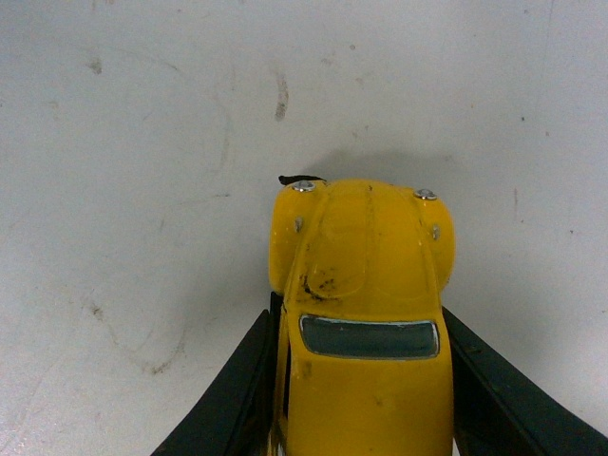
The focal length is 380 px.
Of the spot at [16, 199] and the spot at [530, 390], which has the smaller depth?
The spot at [530, 390].
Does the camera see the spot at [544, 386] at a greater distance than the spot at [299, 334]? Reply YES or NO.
YES.
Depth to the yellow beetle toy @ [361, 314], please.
83 millimetres.
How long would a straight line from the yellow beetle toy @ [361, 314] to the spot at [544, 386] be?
87 millimetres.
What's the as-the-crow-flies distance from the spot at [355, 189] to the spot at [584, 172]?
96 millimetres.
